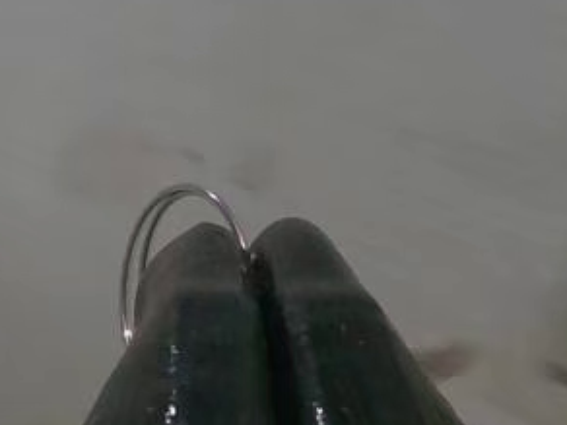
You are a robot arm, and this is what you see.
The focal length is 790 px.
[INFO] distance from point (383, 224) to point (548, 30) (cm): 9.4
[INFO] nearer item, point (548, 30) vs point (185, 63): point (548, 30)
[INFO] 3D distance between point (107, 76) and point (315, 105) (cm): 13.3
[INFO] point (117, 111) depth (from camera) (cm): 41.2
[INFO] Distance (point (550, 280), point (117, 111)) (cm): 23.2
[INFO] camera-to-point (550, 280) distance (cm): 28.8
